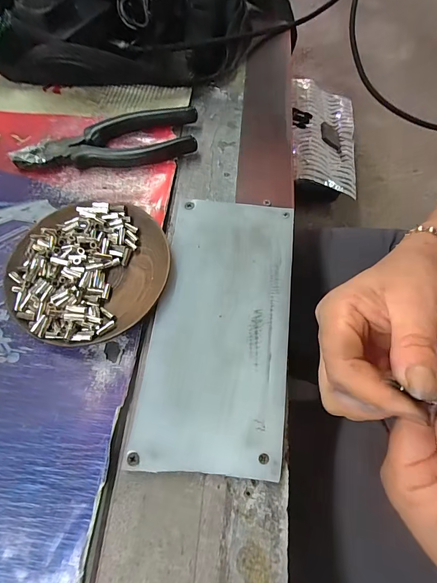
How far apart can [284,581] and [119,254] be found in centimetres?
23.0

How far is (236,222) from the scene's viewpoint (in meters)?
0.274

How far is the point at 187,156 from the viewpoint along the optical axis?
31.1cm

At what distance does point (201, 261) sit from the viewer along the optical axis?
0.847 ft

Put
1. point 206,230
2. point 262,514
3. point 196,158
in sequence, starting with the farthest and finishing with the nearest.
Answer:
point 196,158 > point 206,230 > point 262,514

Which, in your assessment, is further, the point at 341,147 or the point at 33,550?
the point at 341,147

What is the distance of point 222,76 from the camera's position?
35.9cm

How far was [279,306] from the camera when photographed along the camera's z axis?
24.2 centimetres

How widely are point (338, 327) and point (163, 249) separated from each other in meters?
0.136

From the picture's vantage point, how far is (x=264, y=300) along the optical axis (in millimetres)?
245

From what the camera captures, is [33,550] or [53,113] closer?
[33,550]

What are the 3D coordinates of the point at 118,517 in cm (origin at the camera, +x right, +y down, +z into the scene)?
(-5.8, 13.1, 19.8)

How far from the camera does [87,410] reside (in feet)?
0.725

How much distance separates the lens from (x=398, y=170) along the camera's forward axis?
1166mm

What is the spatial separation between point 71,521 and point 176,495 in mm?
60

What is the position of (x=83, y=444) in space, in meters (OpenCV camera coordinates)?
(-0.084, 0.095, 0.212)

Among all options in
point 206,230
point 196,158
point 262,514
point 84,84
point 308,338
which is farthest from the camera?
point 308,338

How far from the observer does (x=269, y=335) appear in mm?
234

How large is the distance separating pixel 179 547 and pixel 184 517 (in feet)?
0.047

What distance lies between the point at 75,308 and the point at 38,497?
0.114 metres

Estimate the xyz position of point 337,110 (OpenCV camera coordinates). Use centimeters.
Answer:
(40.2, -61.4, 114.2)

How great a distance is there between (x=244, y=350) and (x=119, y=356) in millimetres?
86

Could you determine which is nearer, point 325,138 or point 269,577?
point 269,577
